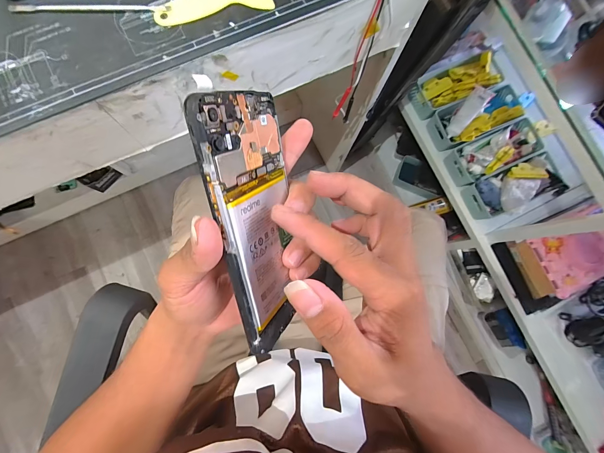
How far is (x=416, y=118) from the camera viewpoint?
0.796m

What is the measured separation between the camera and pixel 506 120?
2.392 ft

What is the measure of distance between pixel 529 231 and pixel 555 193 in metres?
0.165

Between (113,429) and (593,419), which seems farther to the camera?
(593,419)

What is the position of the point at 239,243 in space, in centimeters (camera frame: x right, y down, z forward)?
(-3.5, 1.0, 15.9)

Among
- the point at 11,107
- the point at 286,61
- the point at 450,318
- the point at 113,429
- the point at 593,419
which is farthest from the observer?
the point at 450,318

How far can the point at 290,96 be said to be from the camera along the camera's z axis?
0.983 metres

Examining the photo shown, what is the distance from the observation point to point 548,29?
757 millimetres

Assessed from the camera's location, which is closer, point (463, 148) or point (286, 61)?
point (286, 61)

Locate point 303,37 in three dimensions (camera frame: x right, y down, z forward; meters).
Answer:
(0.002, -0.225, 0.337)

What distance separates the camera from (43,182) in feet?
1.209

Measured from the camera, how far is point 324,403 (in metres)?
0.287

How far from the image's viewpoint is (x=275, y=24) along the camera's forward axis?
1.018 feet

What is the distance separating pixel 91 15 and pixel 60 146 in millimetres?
144

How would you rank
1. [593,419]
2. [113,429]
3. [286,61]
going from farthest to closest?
1. [593,419]
2. [286,61]
3. [113,429]

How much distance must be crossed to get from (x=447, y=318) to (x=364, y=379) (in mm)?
1063

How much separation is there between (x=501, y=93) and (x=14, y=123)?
0.990 m

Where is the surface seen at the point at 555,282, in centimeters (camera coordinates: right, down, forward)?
(64.1, 14.3, 71.7)

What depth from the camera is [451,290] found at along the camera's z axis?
3.405ft

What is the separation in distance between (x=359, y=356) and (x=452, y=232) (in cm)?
101.5

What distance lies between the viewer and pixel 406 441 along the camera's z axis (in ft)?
0.920

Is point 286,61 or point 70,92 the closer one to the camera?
point 70,92

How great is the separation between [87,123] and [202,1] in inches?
7.10
